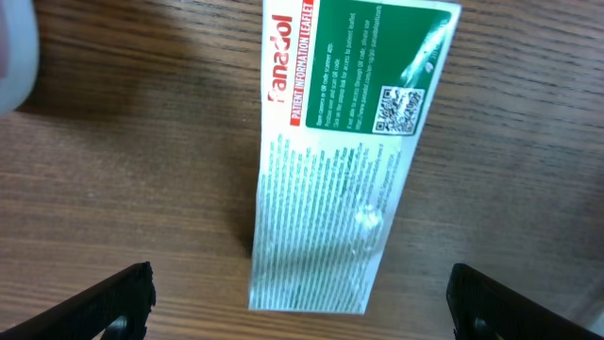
**What's the camera depth reading for the spot at pixel 202,187?**
That's 132mm.

**Find the depth of the spot at pixel 310,291.**
I'd estimate 120mm.

**Tell me whether the spot at pixel 426,311 is closer to the camera than the spot at pixel 125,26. Return a boolean.**
false

**Depth estimate for the spot at pixel 94,214, please.**
Close to 138mm.

**What's the distance from my viewpoint to the spot at pixel 476,196?**
The camera is 134mm from the spot at pixel 476,196.

**I'm wondering how far the spot at pixel 426,311 is from the spot at pixel 177,152.**
About 151mm.

**Estimate how far the spot at pixel 310,291 lies from the spot at pixel 125,26 in the physical scene.**
That's roughly 117mm.

